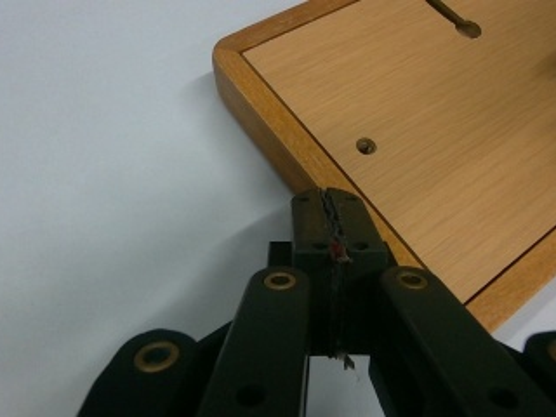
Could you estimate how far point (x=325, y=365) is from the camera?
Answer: 10.8 cm
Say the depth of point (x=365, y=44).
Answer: 16.8 cm
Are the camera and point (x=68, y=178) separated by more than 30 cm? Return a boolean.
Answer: false
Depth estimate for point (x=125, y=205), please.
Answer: 14.5 cm
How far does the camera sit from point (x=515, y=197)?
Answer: 13.8 cm
